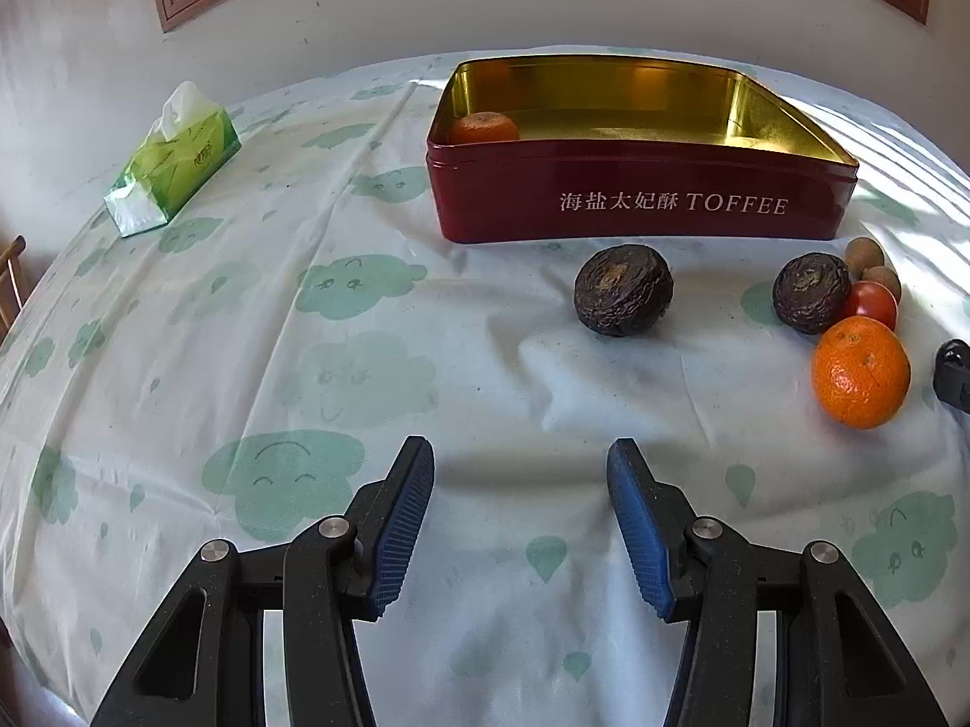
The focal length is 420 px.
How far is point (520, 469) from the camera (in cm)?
12.7
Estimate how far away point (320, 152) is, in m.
0.297
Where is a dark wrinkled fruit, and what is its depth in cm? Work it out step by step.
Pixel: (624, 289)
Opposite edges: (575, 305), (671, 276)
Size in pixels = √((671 - 575)² + (305 - 276)²) = 100 px
Actual size ≈ 3.7 cm
Depth = focal length × actual size / size in pixels = 420 × 3.7 / 100 = 15.5 cm
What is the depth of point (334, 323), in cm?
17.2
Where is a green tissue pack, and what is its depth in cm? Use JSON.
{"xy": [192, 138], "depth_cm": 27.2}
